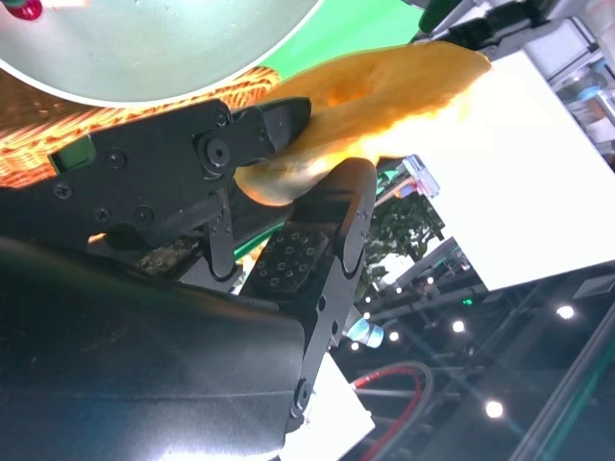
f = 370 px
Operator: Point [430, 311] is how far from the camera in metres?
Robot: about 5.31 m
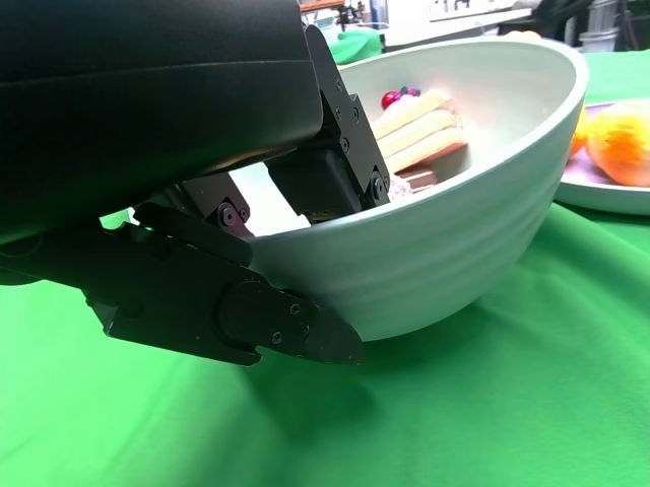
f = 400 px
Operator: Point [485, 76] is how far from the camera in metres?
Robot: about 0.22 m
